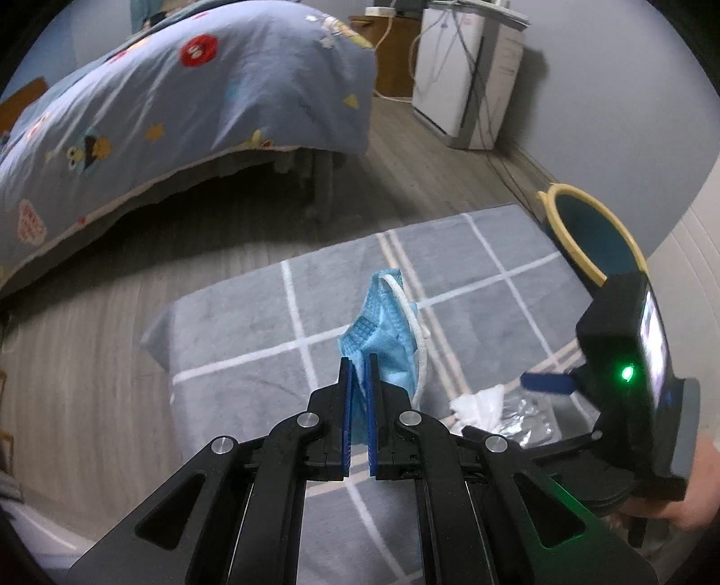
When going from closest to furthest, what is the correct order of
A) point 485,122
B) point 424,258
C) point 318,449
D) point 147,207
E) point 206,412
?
point 318,449
point 206,412
point 424,258
point 147,207
point 485,122

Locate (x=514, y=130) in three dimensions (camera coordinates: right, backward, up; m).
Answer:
(0.635, -0.860, 0.686)

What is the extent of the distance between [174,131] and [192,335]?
43.9 cm

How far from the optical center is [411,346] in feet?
0.43

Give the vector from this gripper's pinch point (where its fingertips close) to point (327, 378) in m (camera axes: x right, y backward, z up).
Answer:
(-0.029, -0.108, -0.038)

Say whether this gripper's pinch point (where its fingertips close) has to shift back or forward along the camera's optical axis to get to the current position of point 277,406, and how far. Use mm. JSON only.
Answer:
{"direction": "forward", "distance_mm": 91}

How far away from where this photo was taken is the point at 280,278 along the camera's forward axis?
0.948ft

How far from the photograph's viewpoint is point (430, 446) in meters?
0.06

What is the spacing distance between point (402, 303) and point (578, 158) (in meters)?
0.99

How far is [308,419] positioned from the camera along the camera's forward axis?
0.246ft

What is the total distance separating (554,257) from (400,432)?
1.249 ft

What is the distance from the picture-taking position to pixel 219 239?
61.9 cm

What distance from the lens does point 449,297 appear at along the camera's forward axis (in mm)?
290

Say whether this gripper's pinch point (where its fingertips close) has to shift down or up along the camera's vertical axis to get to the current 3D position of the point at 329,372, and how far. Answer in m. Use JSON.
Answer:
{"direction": "down", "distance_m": 0.033}

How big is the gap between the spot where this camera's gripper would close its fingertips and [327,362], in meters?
0.12

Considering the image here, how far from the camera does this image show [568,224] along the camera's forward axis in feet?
1.47

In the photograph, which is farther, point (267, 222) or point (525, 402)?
point (267, 222)

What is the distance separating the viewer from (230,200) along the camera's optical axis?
0.70 m

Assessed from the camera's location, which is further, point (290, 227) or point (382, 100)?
point (382, 100)

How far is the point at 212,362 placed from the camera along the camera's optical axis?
235 millimetres

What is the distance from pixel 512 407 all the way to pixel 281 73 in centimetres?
60.0

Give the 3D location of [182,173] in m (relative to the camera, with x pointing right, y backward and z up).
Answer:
(-0.396, -0.480, 0.276)

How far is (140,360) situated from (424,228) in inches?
23.76

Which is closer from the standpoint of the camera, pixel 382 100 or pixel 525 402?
pixel 525 402

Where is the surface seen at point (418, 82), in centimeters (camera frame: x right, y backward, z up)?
(25.8, -93.7, 95.4)

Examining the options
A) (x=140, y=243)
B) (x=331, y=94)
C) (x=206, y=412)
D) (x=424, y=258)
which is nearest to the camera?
(x=206, y=412)

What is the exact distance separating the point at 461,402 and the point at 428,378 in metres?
0.04
